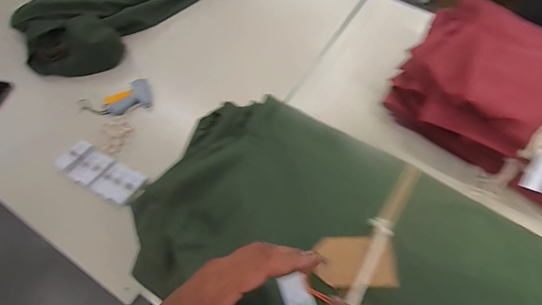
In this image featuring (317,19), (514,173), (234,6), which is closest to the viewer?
(514,173)

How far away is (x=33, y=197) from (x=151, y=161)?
292 millimetres

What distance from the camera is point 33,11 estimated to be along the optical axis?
0.892 m

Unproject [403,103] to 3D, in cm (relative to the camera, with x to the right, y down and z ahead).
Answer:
(33.2, -12.4, 73.2)

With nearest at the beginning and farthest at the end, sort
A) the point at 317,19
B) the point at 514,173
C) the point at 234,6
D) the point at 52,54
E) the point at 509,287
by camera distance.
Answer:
the point at 509,287 < the point at 514,173 < the point at 52,54 < the point at 234,6 < the point at 317,19

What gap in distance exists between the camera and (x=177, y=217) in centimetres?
42.1

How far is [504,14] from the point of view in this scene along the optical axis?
66.9 centimetres

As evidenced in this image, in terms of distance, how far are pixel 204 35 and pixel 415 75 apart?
0.713 m

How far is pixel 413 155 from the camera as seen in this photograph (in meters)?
0.762

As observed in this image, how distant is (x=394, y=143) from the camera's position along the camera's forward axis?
0.765 meters

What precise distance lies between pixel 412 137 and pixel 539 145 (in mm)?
248

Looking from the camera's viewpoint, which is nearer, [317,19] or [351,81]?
[351,81]

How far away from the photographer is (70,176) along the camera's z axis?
2.265ft

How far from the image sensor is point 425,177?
42.9 cm

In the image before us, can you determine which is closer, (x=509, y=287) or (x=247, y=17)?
(x=509, y=287)

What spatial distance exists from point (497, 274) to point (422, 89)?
0.446 m

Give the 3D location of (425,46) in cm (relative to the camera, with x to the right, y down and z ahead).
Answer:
(37.2, -25.3, 70.0)

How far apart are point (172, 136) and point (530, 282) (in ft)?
2.523

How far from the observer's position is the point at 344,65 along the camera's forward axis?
89.5 cm

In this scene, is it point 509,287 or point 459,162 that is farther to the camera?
point 459,162

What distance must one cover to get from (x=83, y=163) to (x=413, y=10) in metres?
1.141

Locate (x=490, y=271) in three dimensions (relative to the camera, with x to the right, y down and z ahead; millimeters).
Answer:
(280, 152, 373)

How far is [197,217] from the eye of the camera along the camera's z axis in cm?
41.5
